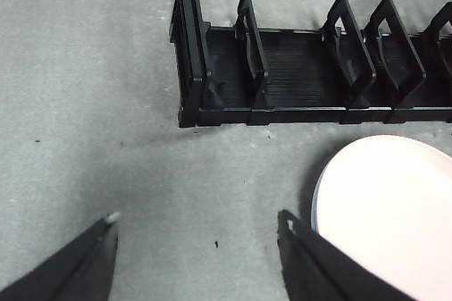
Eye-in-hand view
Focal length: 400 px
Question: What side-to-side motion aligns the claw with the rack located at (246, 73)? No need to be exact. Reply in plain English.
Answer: 49 millimeters to the right, roughly.

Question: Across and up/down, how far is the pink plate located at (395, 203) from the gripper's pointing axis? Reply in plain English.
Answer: The gripper should go 188 millimeters to the right and 135 millimeters down.

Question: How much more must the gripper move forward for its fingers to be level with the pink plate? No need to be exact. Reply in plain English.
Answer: Close to 237 millimeters.

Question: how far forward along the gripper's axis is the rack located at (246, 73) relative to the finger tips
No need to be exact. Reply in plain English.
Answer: 311 millimeters from the fingertips.

